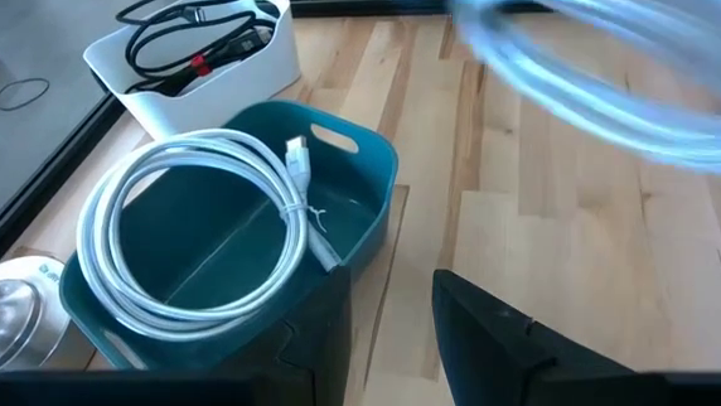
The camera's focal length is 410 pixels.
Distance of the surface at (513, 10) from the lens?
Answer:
19.1 inches
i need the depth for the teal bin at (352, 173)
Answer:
12.9 inches
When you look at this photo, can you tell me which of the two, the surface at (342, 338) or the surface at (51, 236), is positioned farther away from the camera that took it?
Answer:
the surface at (51, 236)
